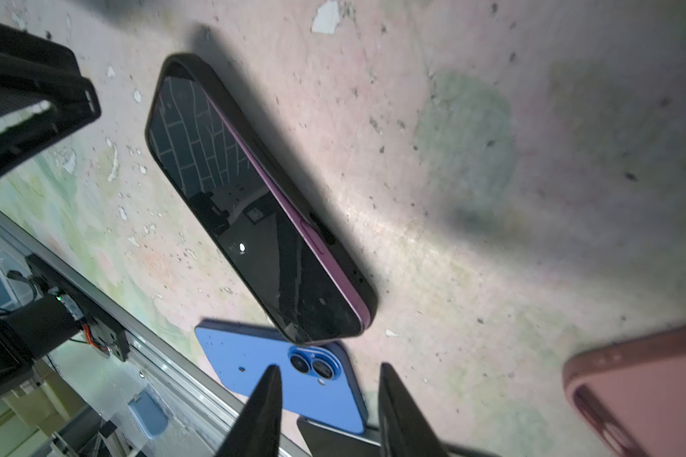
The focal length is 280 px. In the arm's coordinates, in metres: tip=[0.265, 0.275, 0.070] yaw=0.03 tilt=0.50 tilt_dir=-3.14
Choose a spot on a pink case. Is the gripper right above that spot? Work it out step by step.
Pink case: at (646, 389)
Where the gripper would land: (377, 279)
Offset right in the picture ≈ 0.102 m
Offset up in the picture ≈ -0.010 m
Picture right, in the arm's axes = (cos(yaw), sin(yaw)) = (cos(0.03), sin(0.03)) = (1.000, 0.030)
Picture up, in the arm's axes = (-sin(yaw), cos(yaw)) = (-0.030, 1.000)
Move = offset right × picture right + offset up × picture up = 0.102 × (1.000, 0.030) + (-0.010) × (-0.030, 1.000) = (0.102, -0.007) m
New position = tip + move = (0.265, 0.275) + (0.102, -0.007) = (0.367, 0.268) m
Length of the move = √(0.102² + (-0.007)²) = 0.102 m
Lined up (within 0.02 m)? 0.102 ≥ 0.02, so no
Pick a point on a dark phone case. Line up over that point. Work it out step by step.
Dark phone case: at (344, 254)
Where the gripper would land: (377, 279)
Offset right in the picture ≈ -0.016 m
Offset up in the picture ≈ 0.010 m
Picture right, in the arm's axes = (cos(yaw), sin(yaw)) = (cos(0.03), sin(0.03)) = (1.000, 0.030)
Picture up, in the arm's axes = (-sin(yaw), cos(yaw)) = (-0.030, 1.000)
Move = offset right × picture right + offset up × picture up = -0.016 × (1.000, 0.030) + 0.010 × (-0.030, 1.000) = (-0.016, 0.010) m
New position = tip + move = (0.265, 0.275) + (-0.016, 0.010) = (0.249, 0.285) m
Length of the move = √((-0.016)² + 0.010²) = 0.019 m
Lined up to begin with (within 0.02 m)? 0.019 < 0.02, so yes
